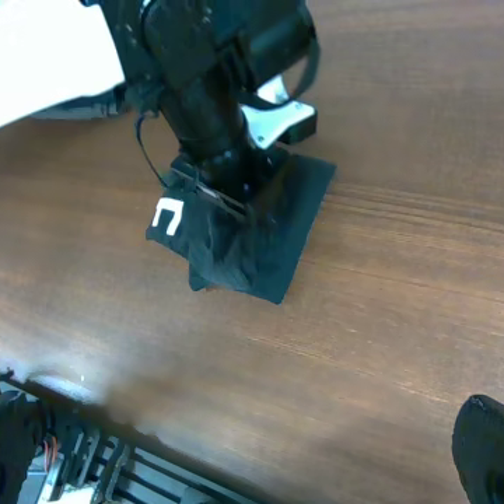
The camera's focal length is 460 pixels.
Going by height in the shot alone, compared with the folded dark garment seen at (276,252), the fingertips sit lower.
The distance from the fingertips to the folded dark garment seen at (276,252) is 44 cm.
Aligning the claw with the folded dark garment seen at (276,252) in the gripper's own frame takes 4 cm right and 15 cm down.
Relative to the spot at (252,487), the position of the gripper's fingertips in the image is higher.
